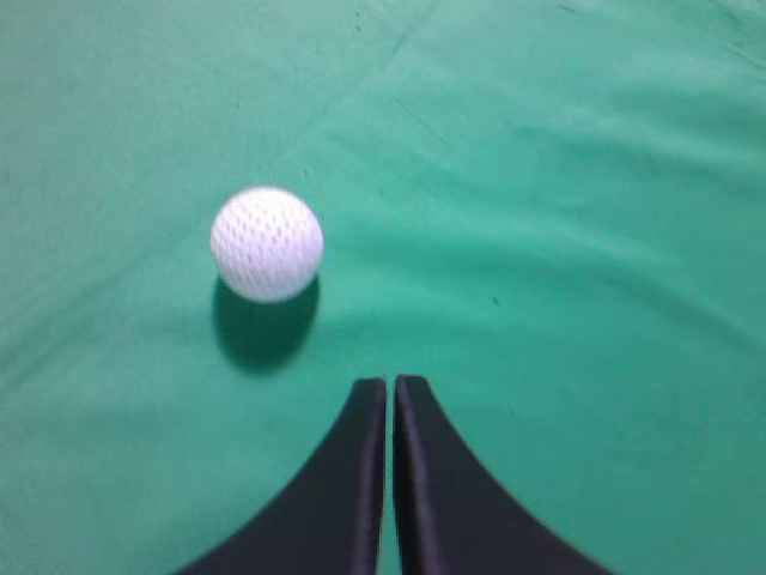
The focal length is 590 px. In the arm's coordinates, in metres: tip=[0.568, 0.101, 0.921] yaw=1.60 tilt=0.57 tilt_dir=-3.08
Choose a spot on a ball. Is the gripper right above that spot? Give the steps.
Ball: at (267, 238)
Where the gripper would land: (394, 405)
Offset right in the picture ≈ -0.042 m
Offset up in the picture ≈ 0.054 m
Picture right, in the arm's axes = (cos(yaw), sin(yaw)) = (cos(1.60), sin(1.60)) = (-0.029, 1.000)
Picture up, in the arm's axes = (-sin(yaw), cos(yaw)) = (-1.000, -0.029)
Move = offset right × picture right + offset up × picture up = -0.042 × (-0.029, 1.000) + 0.054 × (-1.000, -0.029) = (-0.053, -0.044) m
New position = tip + move = (0.568, 0.101) + (-0.053, -0.044) = (0.515, 0.057) m
Length of the move = √((-0.053)² + (-0.044)²) = 0.069 m
Lined up (within 0.02 m)? 0.069 ≥ 0.02, so no
